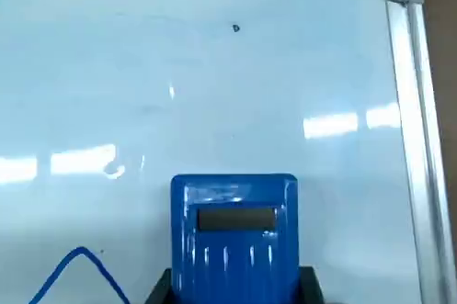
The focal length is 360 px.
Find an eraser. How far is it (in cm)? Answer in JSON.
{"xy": [234, 254], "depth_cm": 13.0}
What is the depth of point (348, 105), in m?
0.172
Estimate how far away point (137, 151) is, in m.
0.175
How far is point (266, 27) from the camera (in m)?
0.176
